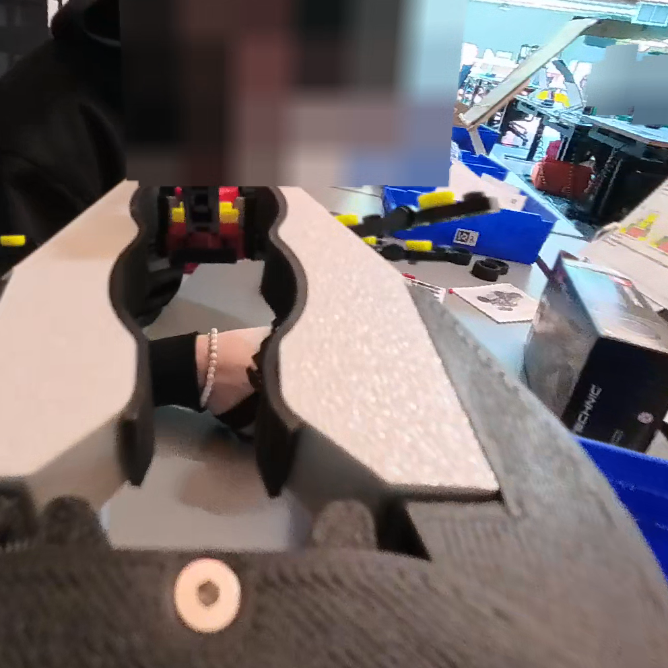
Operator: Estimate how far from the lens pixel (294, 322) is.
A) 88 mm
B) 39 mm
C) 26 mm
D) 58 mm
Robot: A
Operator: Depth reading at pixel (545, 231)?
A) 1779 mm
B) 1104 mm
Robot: B
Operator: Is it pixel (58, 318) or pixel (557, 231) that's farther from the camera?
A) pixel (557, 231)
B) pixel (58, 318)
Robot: A
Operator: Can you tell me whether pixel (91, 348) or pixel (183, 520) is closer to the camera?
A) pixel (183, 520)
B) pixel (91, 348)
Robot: B
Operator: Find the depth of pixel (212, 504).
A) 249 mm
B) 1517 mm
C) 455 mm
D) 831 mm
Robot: C
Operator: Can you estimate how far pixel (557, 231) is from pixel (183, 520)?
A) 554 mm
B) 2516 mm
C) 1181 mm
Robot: C
